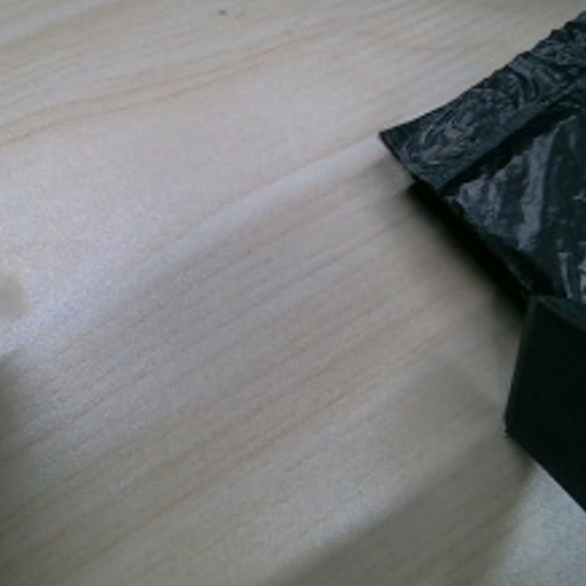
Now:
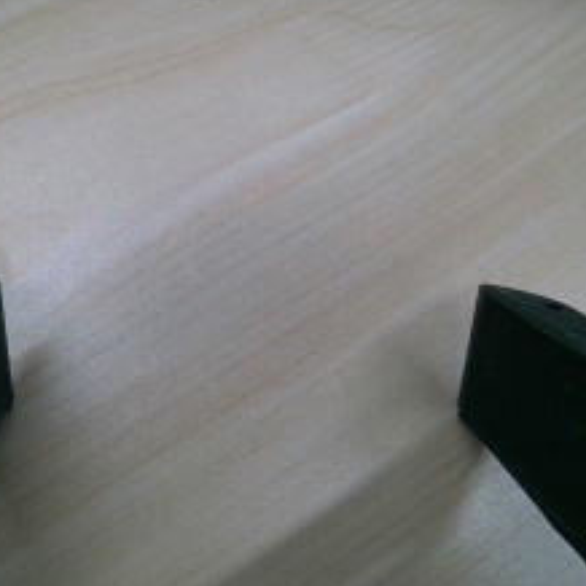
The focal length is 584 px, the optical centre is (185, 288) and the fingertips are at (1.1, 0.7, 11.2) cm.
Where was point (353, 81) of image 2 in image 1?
[386, 104]
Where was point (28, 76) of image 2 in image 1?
[45, 94]
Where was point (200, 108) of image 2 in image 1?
[225, 130]
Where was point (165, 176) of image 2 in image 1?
[189, 201]
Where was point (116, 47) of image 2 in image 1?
[138, 65]
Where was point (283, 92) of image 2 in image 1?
[313, 114]
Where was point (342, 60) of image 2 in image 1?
[374, 82]
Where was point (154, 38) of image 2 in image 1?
[177, 57]
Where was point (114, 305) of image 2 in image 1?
[133, 338]
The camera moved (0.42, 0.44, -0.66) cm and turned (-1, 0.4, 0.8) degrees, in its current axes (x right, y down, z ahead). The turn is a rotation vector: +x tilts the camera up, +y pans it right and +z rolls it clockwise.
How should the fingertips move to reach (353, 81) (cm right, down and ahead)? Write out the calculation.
Match in image 1: (386, 104)
Lens distortion: small
Without the rotation = (386, 104) rotated by (1, -0.4, -0.8) degrees = (380, 90)
Shift in x = 380 − 353 = 27 px
Pixels from centre = 380 − 185 = 195 px
Depth = (focal length × move right − pixels from centre × move ahead) / shift = (584 × 0.42 − 195 × (-0.66)) / 27 = (245.28 − (-128.7)) / 27 = 373.98 / 27 = 13.9 cm
Right of the camera = (x − centre x) × depth / focal length = (353 − 185) × 13.9 / 584 = 4.0 cm
Down from the camera = (y − centre y) × depth / focal length = (81 − 288) × 13.9 / 584 = -4.9 cm
From the fingertips = (right, down, depth) − fingertips = (4.0, -4.9, 13.9) − (1.1, 0.7, 11.2) = (2.9, -5.6, 2.7) cm
If I closed now, would that point be between the fingertips? no
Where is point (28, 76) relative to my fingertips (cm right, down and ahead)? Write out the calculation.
Match in image 1: (45, 94)
Lens distortion: small
Without the rotation = (45, 94) rotated by (1, -0.4, -0.8) degrees = (37, 84)
Shift in x = 37 − 28 = 9 px, too small to triangulate
Estimated depth ≈ 14.0 cm
Right of the camera = (x − centre x) × depth / focal length = (28 − 185) × 14.0 / 584 = -3.8 cm
Down from the camera = (y − centre y) × depth / focal length = (76 − 288) × 14.0 / 584 = -5.1 cm
From the fingertips = (right, down, depth) − fingertips = (-3.8, -5.1, 14.0) − (1.1, 0.7, 11.2) = (-4.9, -5.8, 2.8) cm
If I closed now, would that point be between the fingertips? no
